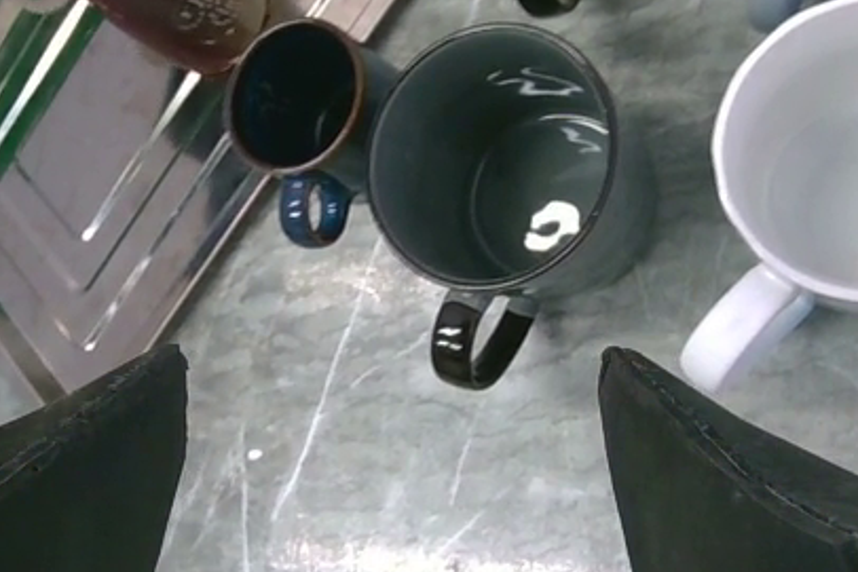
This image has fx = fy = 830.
How far forward must the end effector still travel before its fingertips draw level with the dark mug @ [508, 174], in centimeters? Number only.
17.6
For alignment with the dark mug @ [508, 174], is a left correction of the hand required? Return a boolean.
False
